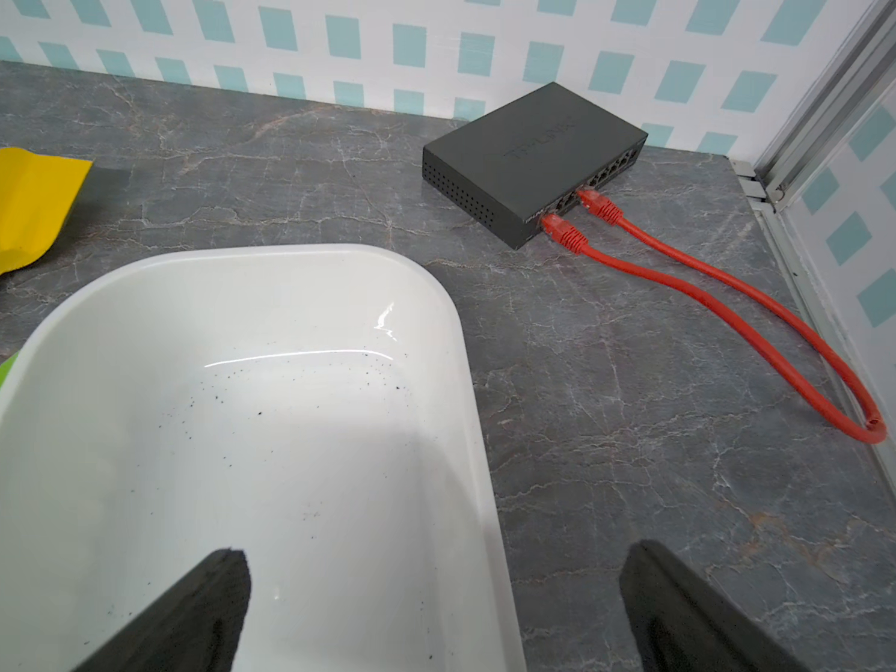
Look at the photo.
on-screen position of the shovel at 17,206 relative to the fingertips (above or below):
above
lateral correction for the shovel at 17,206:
left
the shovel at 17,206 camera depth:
26 centimeters
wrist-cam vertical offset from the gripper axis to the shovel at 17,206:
up: 5 centimeters
